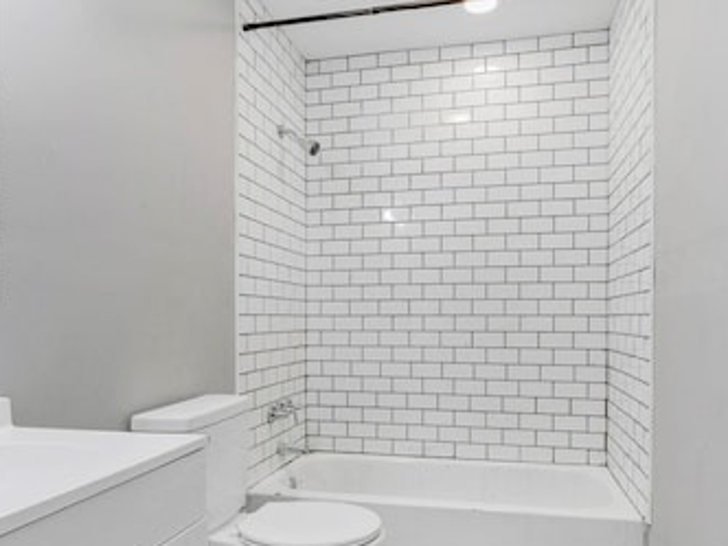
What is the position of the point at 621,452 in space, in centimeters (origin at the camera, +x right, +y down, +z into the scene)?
(120, 84, 274)

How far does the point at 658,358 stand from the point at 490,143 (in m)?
1.56

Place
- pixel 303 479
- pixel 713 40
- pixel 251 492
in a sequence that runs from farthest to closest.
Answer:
1. pixel 303 479
2. pixel 251 492
3. pixel 713 40

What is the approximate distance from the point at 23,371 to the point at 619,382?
2475mm

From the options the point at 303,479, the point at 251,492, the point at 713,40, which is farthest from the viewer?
the point at 303,479

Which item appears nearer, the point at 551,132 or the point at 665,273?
the point at 665,273

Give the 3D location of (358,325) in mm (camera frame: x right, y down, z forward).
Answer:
(-30, 309, 3410)

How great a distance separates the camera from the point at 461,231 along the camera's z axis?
3.31 m

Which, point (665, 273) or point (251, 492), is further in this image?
point (251, 492)

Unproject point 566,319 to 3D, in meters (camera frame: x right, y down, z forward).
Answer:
(1.06, 0.25, 3.14)

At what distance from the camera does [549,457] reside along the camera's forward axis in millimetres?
3101

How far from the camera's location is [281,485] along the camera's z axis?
2.76 meters

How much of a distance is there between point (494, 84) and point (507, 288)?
1092 mm

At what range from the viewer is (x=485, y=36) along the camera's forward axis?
10.8ft

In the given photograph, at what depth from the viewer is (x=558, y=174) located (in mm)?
3203

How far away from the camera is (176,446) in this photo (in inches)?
47.8

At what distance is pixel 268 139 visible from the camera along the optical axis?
303cm

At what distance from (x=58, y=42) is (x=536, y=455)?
2756 millimetres

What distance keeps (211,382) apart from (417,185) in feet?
5.42

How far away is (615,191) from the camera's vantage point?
2997mm

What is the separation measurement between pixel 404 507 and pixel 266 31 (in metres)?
2.33

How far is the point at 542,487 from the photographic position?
301 cm
